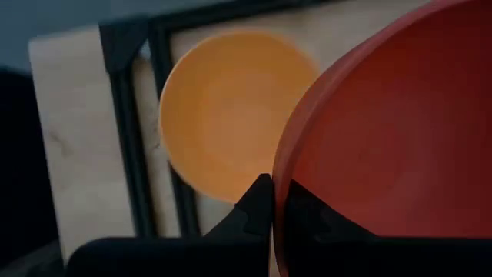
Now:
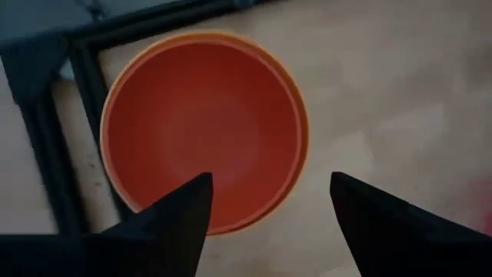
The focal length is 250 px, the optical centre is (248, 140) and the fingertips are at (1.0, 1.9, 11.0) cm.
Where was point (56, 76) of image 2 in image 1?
[137, 53]
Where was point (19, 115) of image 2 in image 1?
[108, 82]
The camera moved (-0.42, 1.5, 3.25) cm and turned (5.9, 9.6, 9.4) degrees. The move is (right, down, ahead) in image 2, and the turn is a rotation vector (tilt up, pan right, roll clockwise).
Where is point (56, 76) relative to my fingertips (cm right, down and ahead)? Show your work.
Match in image 1: (137, 53)
Lens distortion: small
Without the rotation = (137, 53) rotated by (-5.9, -9.6, -9.4) degrees = (74, 98)
Disparity in y = 98 - 76 = 22 px
Pixels from centre = 98 - 140 = -42 px
Depth = (focal length × move down - pixels from centre × move ahead) / disparity = (250 × 1.5 - (-42) × 3.25) / 22 = (375 - (-136.5)) / 22 = 511.5 / 22 = 23.2 cm
Right of the camera ≈ -18.1 cm
Down from the camera ≈ -6.1 cm
Offset = (right, down, depth) - fingertips = (-18.1, -6.1, 23.2) - (1.0, 1.9, 11.0) = (-19.1, -8.0, 12.2) cm
Would closing now pinch that exact spot? no
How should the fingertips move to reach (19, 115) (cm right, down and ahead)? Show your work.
Match in image 1: (108, 82)
Lens distortion: small
Without the rotation = (108, 82) rotated by (-5.9, -9.6, -9.4) degrees = (43, 133)
Disparity in x = 43 - 19 = 24 px
Pixels from centre = 43 - 248 = -205 px
Depth = (focal length × move right - pixels from centre × move ahead) / disparity = (250 × (-0.42) - (-205) × 3.25) / 24 = (-105 - (-666.25)) / 24 = 561.25 / 24 = 23.4 cm
Right of the camera ≈ -21.7 cm
Down from the camera ≈ -2.4 cm
Offset = (right, down, depth) - fingertips = (-21.7, -2.4, 23.4) - (1.0, 1.9, 11.0) = (-22.7, -4.3, 12.4) cm
Would closing now pinch that exact spot? no
